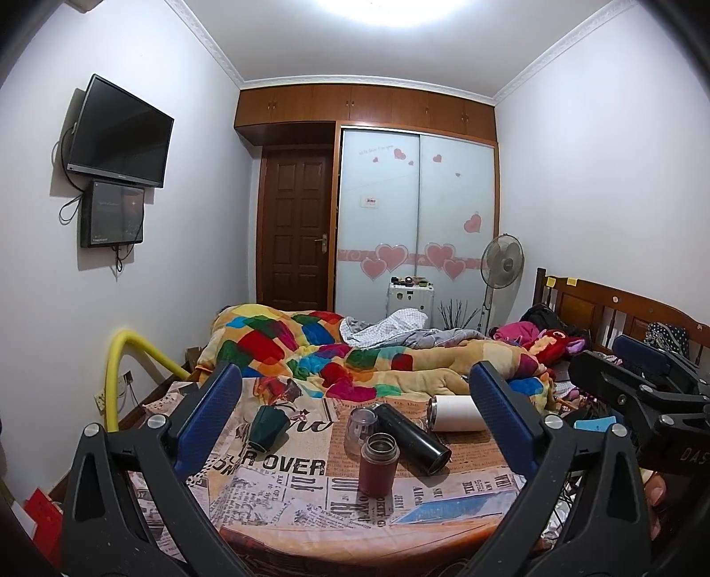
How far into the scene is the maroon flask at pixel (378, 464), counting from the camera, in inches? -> 13.3 inches
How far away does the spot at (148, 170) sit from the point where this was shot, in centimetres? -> 105.0 centimetres
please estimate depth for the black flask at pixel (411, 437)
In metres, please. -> 0.452 metres
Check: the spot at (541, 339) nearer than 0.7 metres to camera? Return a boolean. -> False
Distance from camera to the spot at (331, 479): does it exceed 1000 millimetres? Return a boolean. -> False
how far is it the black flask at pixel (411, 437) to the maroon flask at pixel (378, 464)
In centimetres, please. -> 13.5 centimetres
